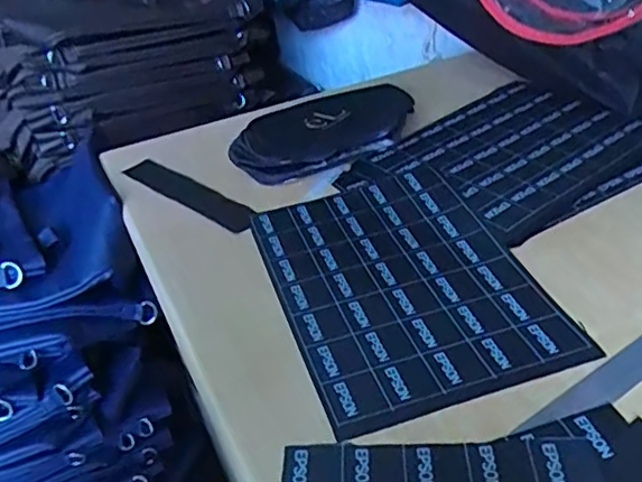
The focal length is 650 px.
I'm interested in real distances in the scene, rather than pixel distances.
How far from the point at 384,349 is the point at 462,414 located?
8.1 cm

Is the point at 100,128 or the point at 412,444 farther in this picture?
the point at 100,128

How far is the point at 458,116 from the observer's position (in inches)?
31.41

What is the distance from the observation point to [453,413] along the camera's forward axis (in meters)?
0.449

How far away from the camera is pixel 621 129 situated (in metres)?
0.739

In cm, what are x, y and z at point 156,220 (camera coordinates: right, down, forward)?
(-17.3, -2.2, 68.1)

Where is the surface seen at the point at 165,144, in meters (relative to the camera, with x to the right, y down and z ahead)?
(-0.201, -0.125, 0.839)

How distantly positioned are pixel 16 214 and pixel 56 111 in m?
0.202

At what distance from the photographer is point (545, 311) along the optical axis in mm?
522

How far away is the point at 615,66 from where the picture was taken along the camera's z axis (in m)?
0.705

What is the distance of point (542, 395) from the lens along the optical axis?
45.5 cm

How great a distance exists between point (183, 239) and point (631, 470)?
1.562 feet

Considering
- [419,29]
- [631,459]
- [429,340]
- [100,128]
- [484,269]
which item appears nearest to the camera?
[631,459]

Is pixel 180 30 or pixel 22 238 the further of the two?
pixel 180 30

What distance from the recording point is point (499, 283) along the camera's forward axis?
1.825 feet

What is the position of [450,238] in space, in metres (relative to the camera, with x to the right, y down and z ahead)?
(0.122, -0.003, 0.608)

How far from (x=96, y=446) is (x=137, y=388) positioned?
8.0 cm

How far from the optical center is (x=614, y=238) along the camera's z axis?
0.594 m

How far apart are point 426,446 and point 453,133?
0.436 meters

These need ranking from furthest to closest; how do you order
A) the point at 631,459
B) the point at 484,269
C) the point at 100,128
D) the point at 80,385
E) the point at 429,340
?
the point at 100,128
the point at 80,385
the point at 484,269
the point at 429,340
the point at 631,459

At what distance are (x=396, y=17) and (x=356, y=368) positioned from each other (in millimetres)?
879

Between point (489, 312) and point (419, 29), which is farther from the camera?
point (419, 29)

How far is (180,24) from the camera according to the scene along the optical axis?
1.020 metres
